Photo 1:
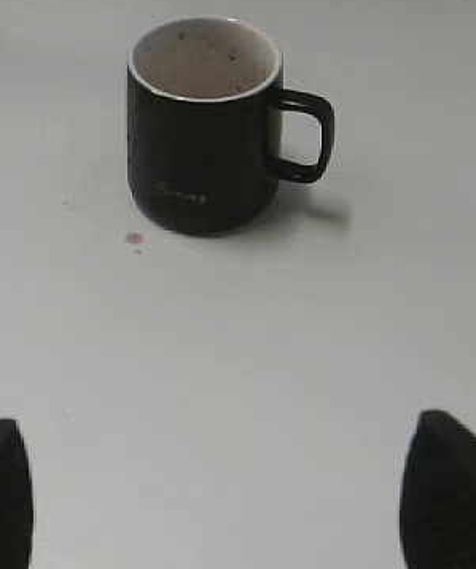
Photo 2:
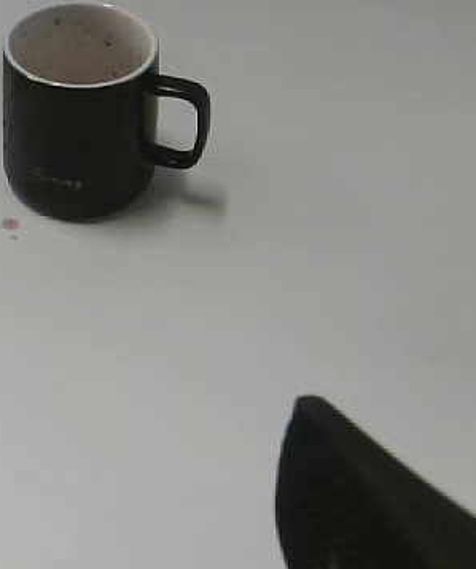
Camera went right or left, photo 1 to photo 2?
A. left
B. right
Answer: B
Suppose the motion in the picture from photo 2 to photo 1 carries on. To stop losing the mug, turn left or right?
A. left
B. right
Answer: B
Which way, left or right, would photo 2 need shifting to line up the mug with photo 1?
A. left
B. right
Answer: B
